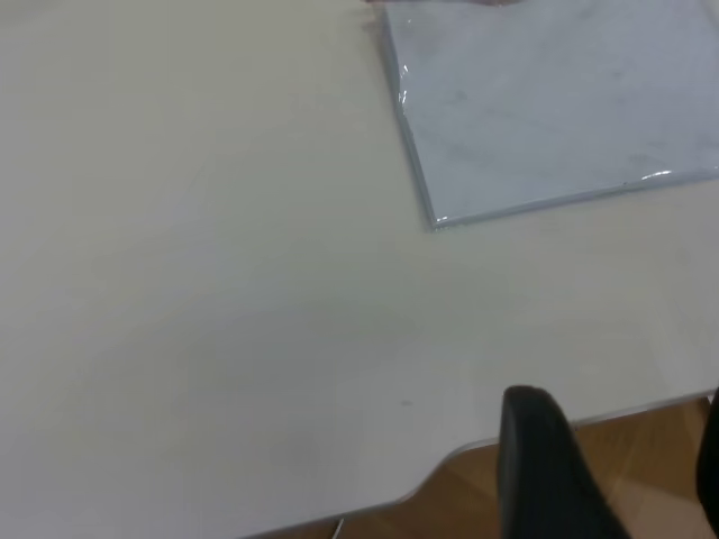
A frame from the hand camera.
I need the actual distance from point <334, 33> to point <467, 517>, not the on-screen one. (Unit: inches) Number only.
36
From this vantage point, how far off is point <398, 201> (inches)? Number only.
22
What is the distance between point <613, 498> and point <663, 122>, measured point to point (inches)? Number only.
40
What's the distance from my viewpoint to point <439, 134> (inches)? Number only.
23
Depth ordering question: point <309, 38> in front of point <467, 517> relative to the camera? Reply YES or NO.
YES
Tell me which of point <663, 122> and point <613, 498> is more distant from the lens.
point <613, 498>
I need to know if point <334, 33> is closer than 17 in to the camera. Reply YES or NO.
NO
